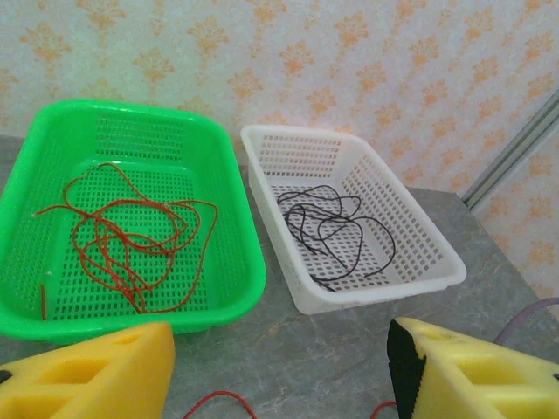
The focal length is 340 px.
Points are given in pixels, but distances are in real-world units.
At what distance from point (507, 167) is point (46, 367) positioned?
93.1cm

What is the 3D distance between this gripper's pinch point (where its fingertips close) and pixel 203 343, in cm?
34.5

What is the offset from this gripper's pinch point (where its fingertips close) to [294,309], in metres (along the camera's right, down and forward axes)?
(0.026, 0.103, 0.382)

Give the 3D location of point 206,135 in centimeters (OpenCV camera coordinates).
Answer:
(-11.4, -12.3, 56.8)

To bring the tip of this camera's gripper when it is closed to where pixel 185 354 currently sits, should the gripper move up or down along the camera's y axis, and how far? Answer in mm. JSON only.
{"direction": "down", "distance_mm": 129}

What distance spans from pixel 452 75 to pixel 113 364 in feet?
2.35

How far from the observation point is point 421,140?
725mm

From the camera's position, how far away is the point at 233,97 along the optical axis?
1.901 feet

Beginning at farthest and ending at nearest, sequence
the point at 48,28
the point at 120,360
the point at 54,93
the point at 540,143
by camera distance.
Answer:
the point at 540,143 > the point at 54,93 > the point at 48,28 > the point at 120,360

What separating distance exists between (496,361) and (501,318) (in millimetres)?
642

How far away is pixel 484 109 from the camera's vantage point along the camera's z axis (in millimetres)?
695

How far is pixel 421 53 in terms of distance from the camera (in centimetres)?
58.5

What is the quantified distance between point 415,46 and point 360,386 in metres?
0.53

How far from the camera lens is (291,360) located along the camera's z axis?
422mm

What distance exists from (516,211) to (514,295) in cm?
23.0

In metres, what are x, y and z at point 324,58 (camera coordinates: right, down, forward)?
(0.081, -0.249, 0.562)

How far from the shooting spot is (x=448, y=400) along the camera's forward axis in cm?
6.0

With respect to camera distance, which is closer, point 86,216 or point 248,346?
point 248,346

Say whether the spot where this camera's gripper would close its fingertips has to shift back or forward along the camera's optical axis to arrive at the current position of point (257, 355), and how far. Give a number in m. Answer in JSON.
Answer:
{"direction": "forward", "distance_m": 0.320}

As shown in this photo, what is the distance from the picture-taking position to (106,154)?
0.56 metres

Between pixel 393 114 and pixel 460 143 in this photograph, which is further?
pixel 460 143

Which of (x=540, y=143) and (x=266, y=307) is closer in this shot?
(x=266, y=307)

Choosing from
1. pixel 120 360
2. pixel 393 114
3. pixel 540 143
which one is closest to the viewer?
pixel 120 360

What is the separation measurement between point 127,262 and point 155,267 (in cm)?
3.5

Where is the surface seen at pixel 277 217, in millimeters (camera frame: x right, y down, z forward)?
(3, 9, 440)

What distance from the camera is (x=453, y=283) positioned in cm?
45.3

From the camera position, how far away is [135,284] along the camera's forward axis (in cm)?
42.1
